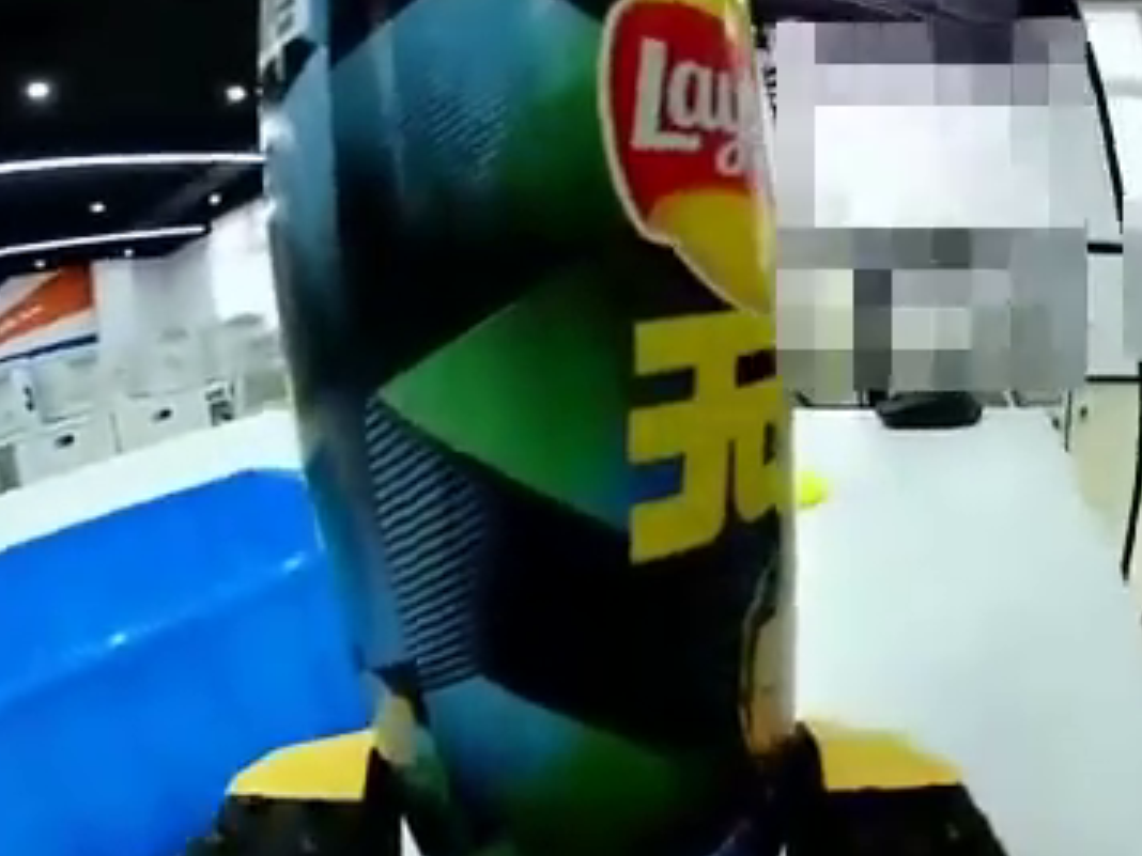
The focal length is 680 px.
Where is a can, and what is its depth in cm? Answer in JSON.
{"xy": [511, 126], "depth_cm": 6.0}
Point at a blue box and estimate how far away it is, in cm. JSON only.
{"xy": [75, 687], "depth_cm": 12.9}
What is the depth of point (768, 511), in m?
0.075
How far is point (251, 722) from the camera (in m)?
0.179
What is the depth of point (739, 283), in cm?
6.9
